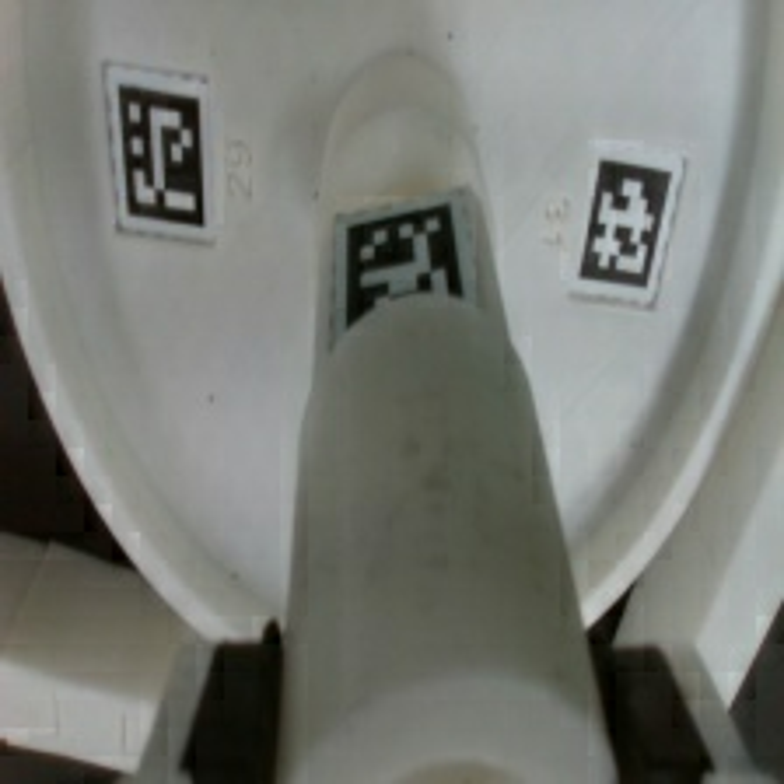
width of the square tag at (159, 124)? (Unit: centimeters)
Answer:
Approximately 2.5cm.
